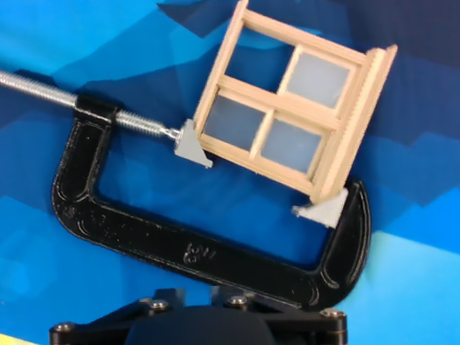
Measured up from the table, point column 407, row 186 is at 0.00 metres.
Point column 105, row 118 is 0.02 metres above the table.
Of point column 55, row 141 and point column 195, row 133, point column 55, row 141 is lower.
